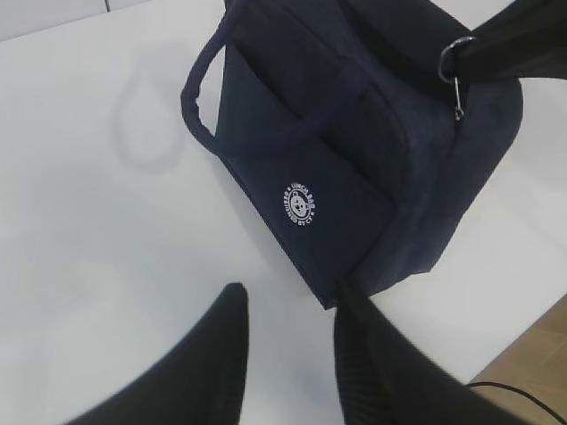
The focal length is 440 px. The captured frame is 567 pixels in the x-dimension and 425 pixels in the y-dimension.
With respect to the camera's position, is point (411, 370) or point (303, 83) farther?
point (303, 83)

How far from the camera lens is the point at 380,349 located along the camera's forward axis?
0.084 meters

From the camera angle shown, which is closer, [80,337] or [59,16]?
[80,337]

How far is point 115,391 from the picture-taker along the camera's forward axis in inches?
13.19

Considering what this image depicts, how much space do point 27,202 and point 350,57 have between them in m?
0.324

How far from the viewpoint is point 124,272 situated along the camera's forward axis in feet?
1.247

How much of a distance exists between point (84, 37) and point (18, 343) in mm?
351

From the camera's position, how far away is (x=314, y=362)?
0.361m

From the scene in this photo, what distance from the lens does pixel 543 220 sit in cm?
45.7

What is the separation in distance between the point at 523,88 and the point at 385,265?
0.415m

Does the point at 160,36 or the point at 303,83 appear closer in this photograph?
the point at 303,83

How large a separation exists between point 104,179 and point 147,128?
0.241 feet

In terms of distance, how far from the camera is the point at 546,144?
51.1 cm

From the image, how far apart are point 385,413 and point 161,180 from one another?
39.2 cm

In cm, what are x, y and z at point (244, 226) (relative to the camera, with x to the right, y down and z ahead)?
(-3.7, 1.3, 41.5)

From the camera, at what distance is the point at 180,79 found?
1.634 ft

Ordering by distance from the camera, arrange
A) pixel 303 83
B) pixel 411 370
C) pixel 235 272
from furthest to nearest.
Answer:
pixel 235 272, pixel 303 83, pixel 411 370

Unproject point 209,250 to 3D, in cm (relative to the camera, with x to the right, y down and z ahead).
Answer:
(-6.7, 3.4, 39.9)

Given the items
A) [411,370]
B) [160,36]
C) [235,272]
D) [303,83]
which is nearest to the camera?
[411,370]

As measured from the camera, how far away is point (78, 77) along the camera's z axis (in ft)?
1.583

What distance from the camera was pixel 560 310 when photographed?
0.410 meters

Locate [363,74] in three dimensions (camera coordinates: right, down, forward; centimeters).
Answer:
(4.2, -7.3, 23.0)

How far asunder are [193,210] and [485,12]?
520 millimetres
